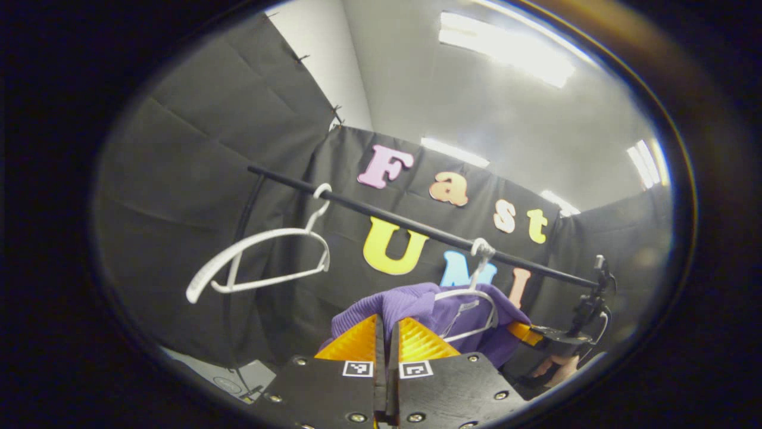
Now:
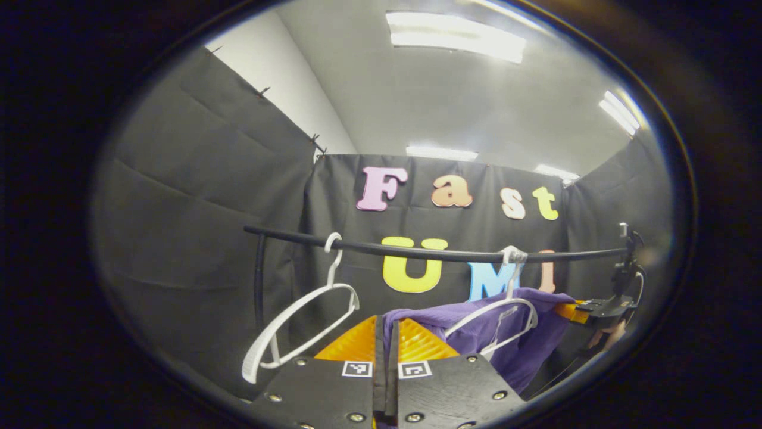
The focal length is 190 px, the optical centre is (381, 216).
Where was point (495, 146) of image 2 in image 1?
[508, 159]
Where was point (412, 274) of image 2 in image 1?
[390, 255]
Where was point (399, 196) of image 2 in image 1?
[399, 180]
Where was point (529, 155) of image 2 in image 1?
[536, 176]
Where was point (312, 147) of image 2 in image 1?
[332, 116]
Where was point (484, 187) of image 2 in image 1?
[482, 193]
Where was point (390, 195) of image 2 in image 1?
[392, 176]
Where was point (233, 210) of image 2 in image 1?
[241, 158]
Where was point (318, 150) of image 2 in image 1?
[336, 120]
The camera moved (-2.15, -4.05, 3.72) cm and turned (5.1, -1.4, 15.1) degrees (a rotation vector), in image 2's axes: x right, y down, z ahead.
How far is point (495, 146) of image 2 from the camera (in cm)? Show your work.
In image 1: (508, 159)
Lens distortion: too large to triangulate
Estimated depth: about 219.1 cm
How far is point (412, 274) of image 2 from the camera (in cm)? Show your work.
In image 1: (390, 255)
Lens distortion: too large to triangulate
Estimated depth: about 88.9 cm
